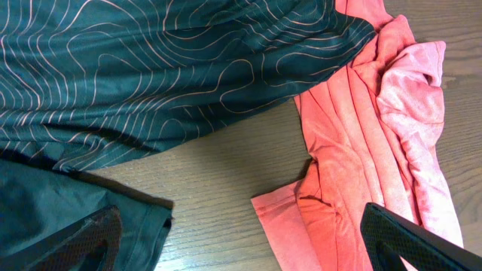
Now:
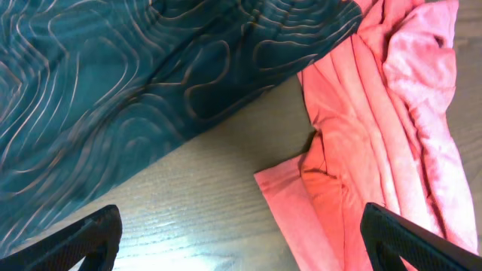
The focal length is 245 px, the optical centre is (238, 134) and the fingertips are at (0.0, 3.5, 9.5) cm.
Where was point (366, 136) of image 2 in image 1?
[360, 165]
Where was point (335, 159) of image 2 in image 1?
[330, 186]
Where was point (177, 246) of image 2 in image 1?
[172, 269]
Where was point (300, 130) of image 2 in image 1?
[297, 157]
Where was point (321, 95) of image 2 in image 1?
[318, 124]
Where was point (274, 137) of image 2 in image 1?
[271, 163]
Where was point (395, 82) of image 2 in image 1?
[388, 115]
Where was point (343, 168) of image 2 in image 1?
[338, 196]
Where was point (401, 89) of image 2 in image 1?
[393, 122]
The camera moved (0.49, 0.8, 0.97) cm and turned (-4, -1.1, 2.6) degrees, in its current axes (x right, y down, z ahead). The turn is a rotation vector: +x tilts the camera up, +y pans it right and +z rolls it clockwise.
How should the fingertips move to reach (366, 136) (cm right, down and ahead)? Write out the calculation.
Match in image 1: (360, 165)
Lens distortion: small
Corrected for the turn = (360, 165) rotated by (4, 1.1, -2.6) degrees = (366, 142)
Shift in y = 142 - 136 = 6 px, too small to triangulate
Estimated depth ≈ 26.5 cm
Right of the camera = (x - centre x) · depth / focal length = (366 - 238) · 26.5 / 245 = 13.8 cm
Down from the camera = (y - centre y) · depth / focal length = (136 - 134) · 26.5 / 245 = 0.2 cm
From the fingertips = (right, down, depth) - fingertips = (13.8, 0.2, 26.5) - (0.0, 3.5, 9.5) = (13.8, -3.3, 17.0) cm
If I closed now, would that point be between the fingertips? no
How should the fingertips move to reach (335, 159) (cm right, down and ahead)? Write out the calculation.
Match in image 1: (330, 186)
Lens distortion: small
Corrected for the turn = (330, 186) rotated by (4, 1.1, -2.6) degrees = (336, 164)
Shift in y = 164 - 159 = 5 px, too small to triangulate
Estimated depth ≈ 25.3 cm
Right of the camera = (x - centre x) · depth / focal length = (335 - 238) · 25.3 / 245 = 10.0 cm
Down from the camera = (y - centre y) · depth / focal length = (159 - 134) · 25.3 / 245 = 2.6 cm
From the fingertips = (right, down, depth) - fingertips = (10.0, 2.6, 25.3) - (0.0, 3.5, 9.5) = (10.0, -0.9, 15.8) cm
If I closed now, would that point be between the fingertips? no
